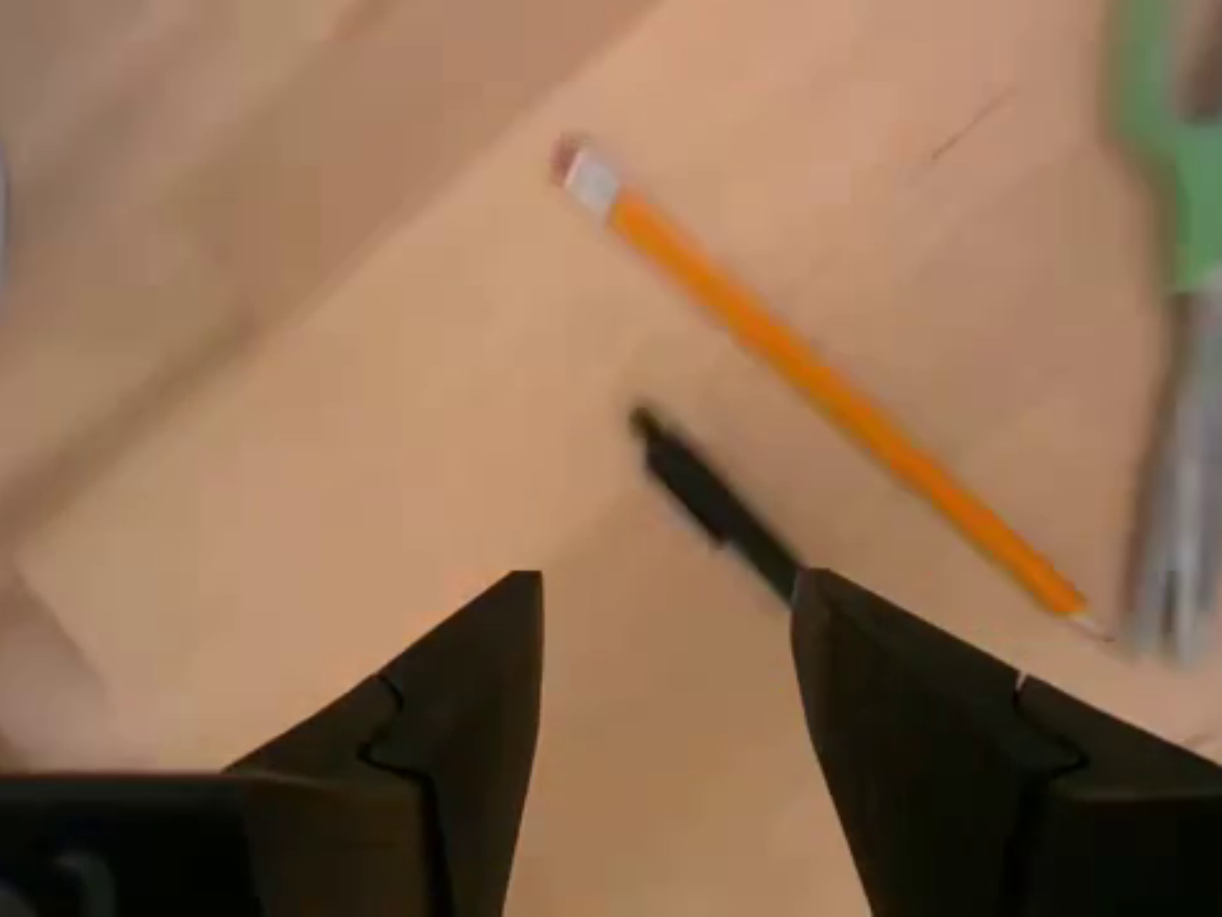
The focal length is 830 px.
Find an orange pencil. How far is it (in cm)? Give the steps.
Position in the image: (584, 174)
Edge pixels: (559, 152), (1089, 629)
Apparent span = √((1089 − 559)² + (629 − 152)²) = 713 px
True span ≈ 18.5 cm
Depth = focal length × true span / apparent span = 830 × 18.5 / 713 = 21.5 cm
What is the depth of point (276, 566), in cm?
23.2
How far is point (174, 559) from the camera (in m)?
0.235
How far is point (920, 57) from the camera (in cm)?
20.3
